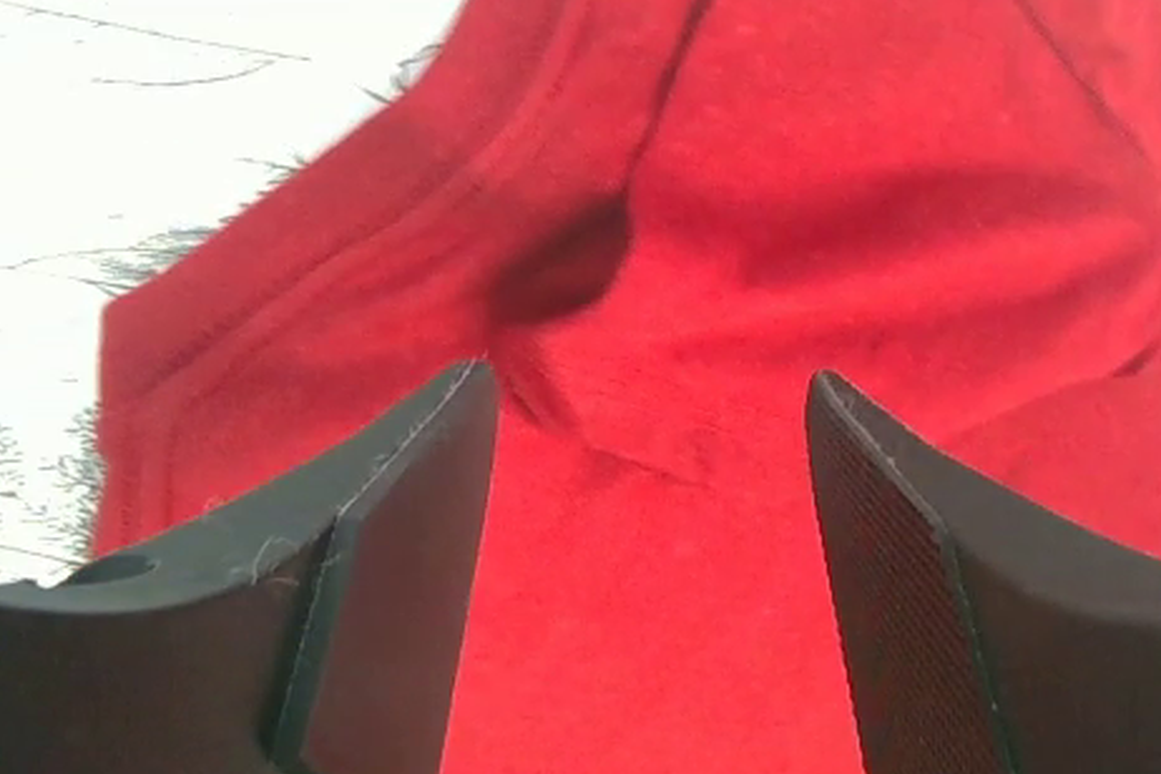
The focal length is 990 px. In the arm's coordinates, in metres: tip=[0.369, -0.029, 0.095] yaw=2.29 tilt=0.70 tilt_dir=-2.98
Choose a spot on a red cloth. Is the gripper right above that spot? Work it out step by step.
Red cloth: pixel (858, 64)
Going straight down, the gripper lands at: (499, 254)
Offset right in the image: about 0.091 m
Offset up in the image: about 0.039 m
Image right, in the arm's axes = (cos(yaw), sin(yaw)) = (cos(2.29), sin(2.29)) = (-0.659, 0.752)
Image up, in the arm's axes = (-sin(yaw), cos(yaw)) = (-0.752, -0.659)
Move = offset right * image right + offset up * image up = 0.091 * (-0.659, 0.752) + 0.039 * (-0.752, -0.659) = (-0.089, 0.043) m
New position = tip + move = (0.369, -0.029) + (-0.089, 0.043) = (0.280, 0.014) m
Distance to move = sqrt((-0.089)^2 + 0.043^2) = 0.099 m
Lined up (within 0.02 m)? 0.099 >= 0.02, so no
